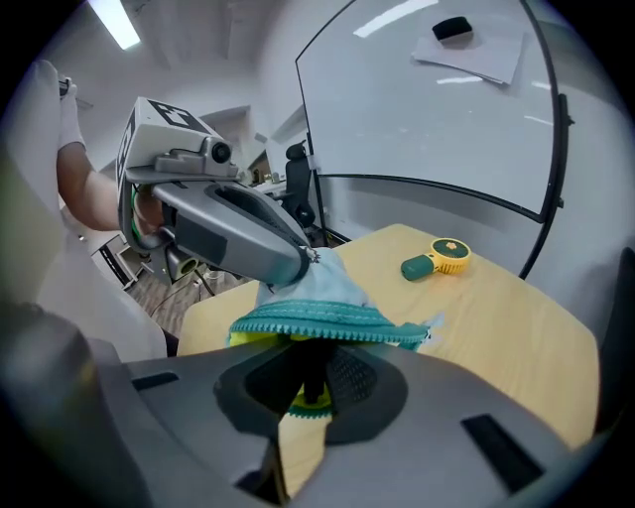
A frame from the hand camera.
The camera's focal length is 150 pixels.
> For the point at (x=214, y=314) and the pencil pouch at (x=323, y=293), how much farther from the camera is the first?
14.0 centimeters.
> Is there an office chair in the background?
Yes, there is.
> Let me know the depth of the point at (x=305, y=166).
126.5 centimeters.
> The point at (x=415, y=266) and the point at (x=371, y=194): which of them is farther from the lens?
The point at (x=371, y=194).
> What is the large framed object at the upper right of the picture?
It is a whiteboard.
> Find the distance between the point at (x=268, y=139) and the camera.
196.4 centimeters.
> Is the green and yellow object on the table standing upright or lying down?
It is lying down on the table.
